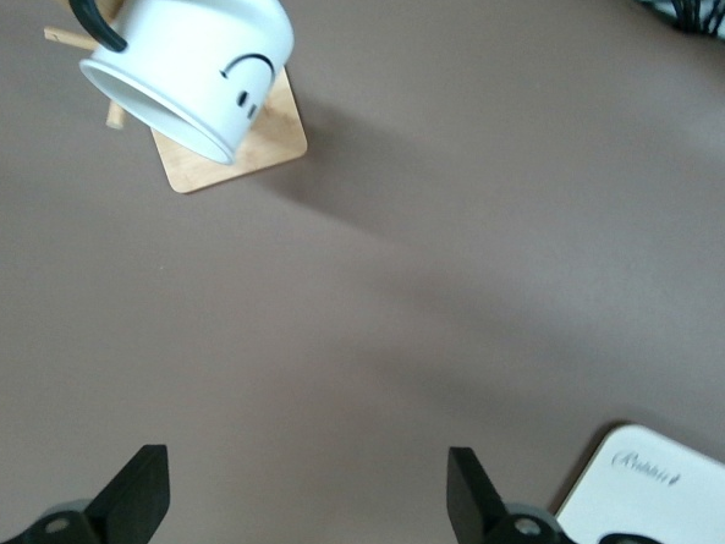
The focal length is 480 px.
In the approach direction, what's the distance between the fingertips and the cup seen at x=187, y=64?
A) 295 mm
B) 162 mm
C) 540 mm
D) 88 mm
D
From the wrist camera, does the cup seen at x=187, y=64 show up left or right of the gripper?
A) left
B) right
A
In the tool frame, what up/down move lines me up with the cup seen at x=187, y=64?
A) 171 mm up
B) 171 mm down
A
